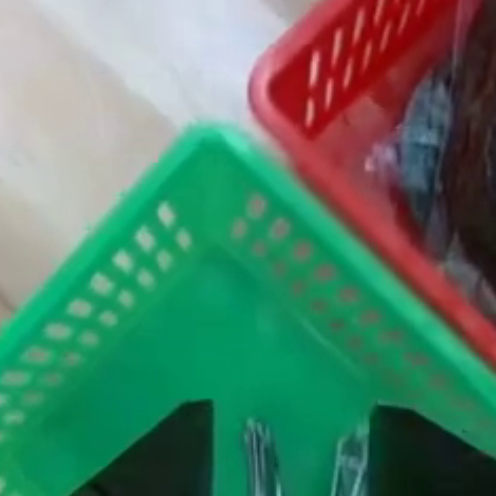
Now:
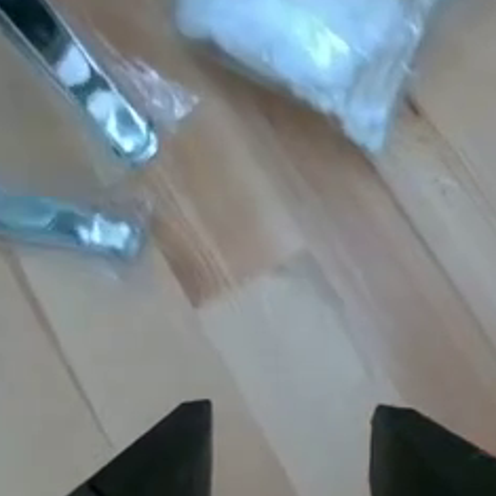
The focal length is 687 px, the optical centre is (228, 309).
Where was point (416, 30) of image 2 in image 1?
out of view
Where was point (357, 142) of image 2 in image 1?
out of view
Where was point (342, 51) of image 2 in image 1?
out of view
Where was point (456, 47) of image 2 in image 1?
out of view
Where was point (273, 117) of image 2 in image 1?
out of view
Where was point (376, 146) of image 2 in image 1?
out of view
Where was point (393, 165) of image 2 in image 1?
out of view
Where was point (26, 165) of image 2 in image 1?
out of view
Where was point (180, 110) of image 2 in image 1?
out of view
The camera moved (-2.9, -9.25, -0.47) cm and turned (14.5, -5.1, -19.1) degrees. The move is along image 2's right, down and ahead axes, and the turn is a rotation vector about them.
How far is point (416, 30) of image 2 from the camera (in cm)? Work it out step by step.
Same point in image 1: out of view, so can't triangulate
Depth by eye ~ 23.8 cm
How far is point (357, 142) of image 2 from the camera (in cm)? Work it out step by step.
Same point in image 1: out of view, so can't triangulate
Depth by eye ~ 23.8 cm
